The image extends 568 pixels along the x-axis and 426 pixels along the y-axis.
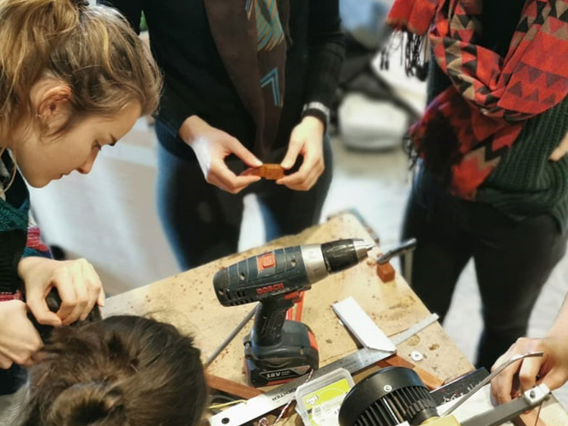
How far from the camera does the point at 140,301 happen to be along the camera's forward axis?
4.91 feet

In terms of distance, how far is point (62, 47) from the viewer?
45.7 inches

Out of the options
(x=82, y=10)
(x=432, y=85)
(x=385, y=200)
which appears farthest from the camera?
(x=385, y=200)

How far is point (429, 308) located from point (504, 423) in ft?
2.34

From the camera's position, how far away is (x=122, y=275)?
249 cm

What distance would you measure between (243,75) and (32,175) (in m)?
0.47

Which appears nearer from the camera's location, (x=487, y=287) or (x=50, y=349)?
(x=50, y=349)

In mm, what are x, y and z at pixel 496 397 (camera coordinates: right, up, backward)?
(359, -311, -1213)

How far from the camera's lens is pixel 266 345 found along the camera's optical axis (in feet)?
4.26

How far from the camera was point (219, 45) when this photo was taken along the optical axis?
57.6 inches

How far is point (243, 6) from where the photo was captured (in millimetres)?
1437

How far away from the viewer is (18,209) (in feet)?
4.32

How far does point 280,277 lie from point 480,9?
659 mm

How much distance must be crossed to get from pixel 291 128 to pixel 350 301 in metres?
0.48

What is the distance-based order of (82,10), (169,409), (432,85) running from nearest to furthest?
1. (169,409)
2. (82,10)
3. (432,85)

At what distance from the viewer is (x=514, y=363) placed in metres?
1.19

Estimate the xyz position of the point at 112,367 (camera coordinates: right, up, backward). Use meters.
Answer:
(-0.22, -0.20, -1.00)

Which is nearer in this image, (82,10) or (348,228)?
(82,10)

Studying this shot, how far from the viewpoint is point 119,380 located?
0.98 metres

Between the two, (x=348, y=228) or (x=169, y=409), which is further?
(x=348, y=228)

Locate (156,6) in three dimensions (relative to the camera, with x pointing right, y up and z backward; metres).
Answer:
(-0.25, 0.41, -1.46)

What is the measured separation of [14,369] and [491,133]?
101 centimetres

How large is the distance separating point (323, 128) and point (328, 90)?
0.09 metres
